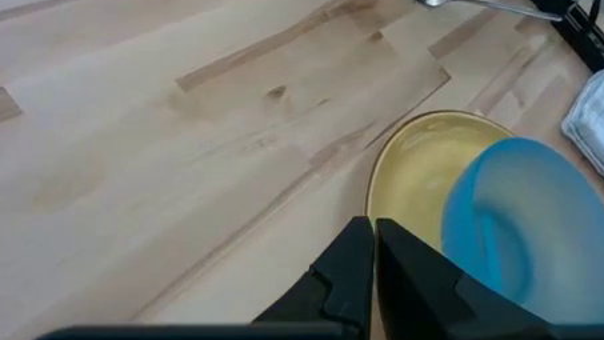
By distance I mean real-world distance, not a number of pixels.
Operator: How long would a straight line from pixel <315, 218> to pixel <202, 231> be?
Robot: Roughly 90 millimetres in a straight line.
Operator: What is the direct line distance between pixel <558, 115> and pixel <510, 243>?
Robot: About 243 millimetres, straight-line.
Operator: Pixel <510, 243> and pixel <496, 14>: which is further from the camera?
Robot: Pixel <496, 14> is the more distant one.
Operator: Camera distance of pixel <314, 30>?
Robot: Roughly 436 millimetres.
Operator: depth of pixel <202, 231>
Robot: It's about 315 millimetres away.
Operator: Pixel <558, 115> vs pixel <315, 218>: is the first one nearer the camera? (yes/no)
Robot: no
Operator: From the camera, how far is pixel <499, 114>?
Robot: The depth is 500 millimetres.
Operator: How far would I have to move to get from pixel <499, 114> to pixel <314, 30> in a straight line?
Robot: It's about 245 millimetres.
